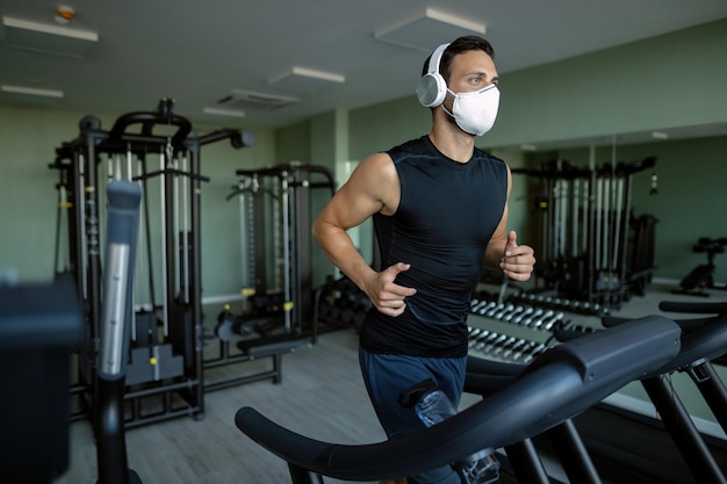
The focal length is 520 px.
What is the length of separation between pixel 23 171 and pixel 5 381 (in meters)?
6.04

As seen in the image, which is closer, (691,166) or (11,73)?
(691,166)

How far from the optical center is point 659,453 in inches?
90.7

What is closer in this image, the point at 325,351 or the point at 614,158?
the point at 614,158

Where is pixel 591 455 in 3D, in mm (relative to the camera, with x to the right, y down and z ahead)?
(982, 920, 2232)

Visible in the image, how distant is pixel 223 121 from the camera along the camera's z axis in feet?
20.6

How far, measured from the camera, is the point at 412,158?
1.20m

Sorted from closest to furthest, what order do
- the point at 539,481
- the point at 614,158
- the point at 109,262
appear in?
the point at 109,262 → the point at 539,481 → the point at 614,158

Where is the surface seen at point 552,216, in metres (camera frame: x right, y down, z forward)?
(1.53, -0.21, 4.20)

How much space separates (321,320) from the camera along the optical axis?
5.04 m

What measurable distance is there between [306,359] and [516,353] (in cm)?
162

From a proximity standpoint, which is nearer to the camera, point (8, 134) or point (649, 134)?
point (649, 134)

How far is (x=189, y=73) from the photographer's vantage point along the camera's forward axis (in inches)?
157

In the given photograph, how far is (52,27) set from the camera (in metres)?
2.89

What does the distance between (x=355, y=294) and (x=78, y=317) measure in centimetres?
425

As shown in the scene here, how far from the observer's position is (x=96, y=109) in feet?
18.2

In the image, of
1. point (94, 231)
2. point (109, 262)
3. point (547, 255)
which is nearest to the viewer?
point (109, 262)

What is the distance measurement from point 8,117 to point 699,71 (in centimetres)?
603

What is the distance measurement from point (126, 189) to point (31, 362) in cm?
19

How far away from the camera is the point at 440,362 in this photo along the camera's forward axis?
49.6 inches

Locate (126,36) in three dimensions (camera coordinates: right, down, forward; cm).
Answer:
(-141, -122, 308)

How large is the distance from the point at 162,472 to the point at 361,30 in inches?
100

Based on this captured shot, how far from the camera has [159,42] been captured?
10.5 ft
